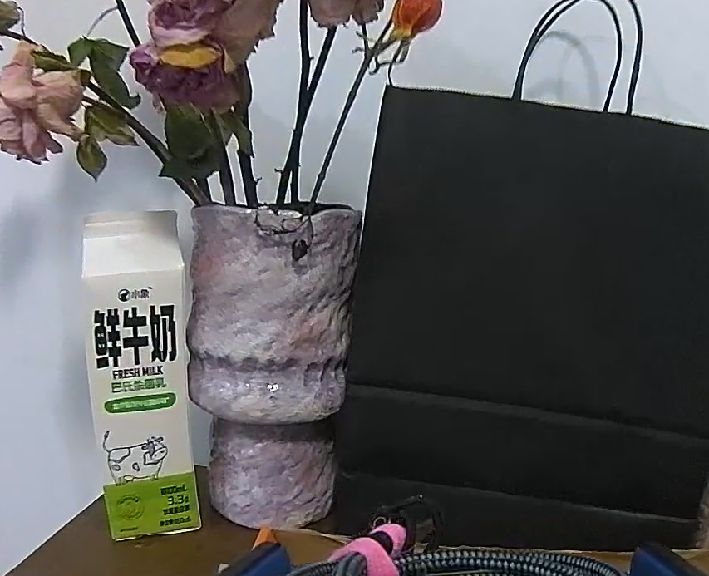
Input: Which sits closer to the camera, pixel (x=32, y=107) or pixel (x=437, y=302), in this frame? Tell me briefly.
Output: Of pixel (x=32, y=107) and pixel (x=437, y=302), nearest the camera position is pixel (x=32, y=107).
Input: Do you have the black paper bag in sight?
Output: Yes.
